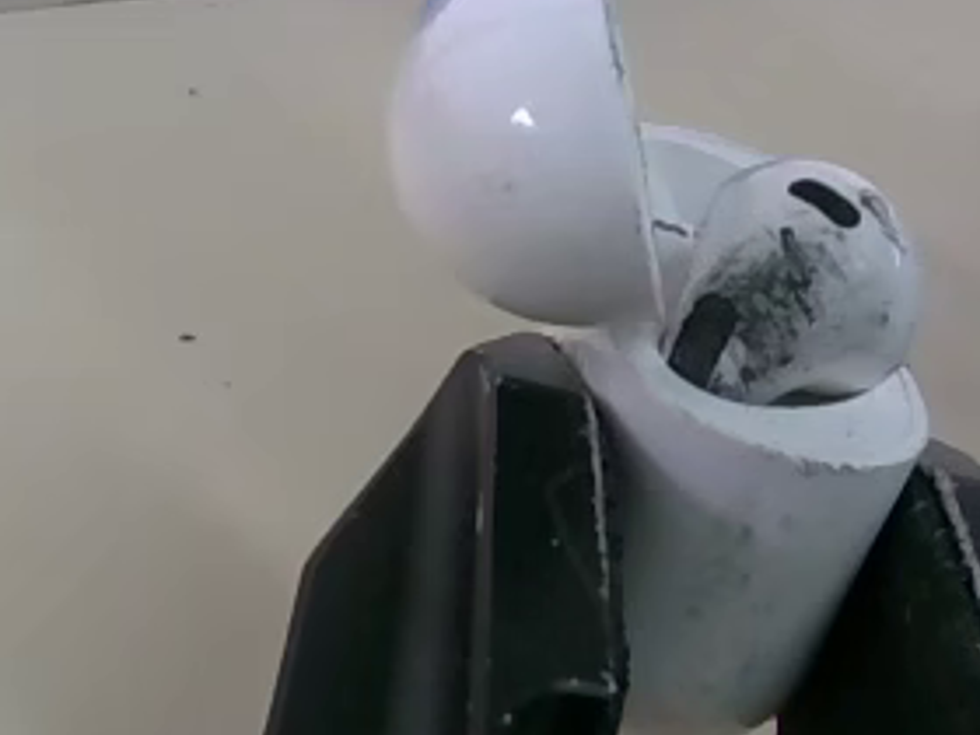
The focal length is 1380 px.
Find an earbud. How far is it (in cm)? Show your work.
Location: (803, 292)
Edges: (693, 255), (914, 323)
Apparent span = √((914 - 693)² + (323 - 255)²) = 231 px
Physical span ≈ 1.3 cm
Depth = focal length × physical span / apparent span = 1380 × 1.3 / 231 = 7.8 cm
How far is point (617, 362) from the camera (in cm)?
7.3
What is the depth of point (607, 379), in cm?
7.3
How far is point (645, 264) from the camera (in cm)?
7.1
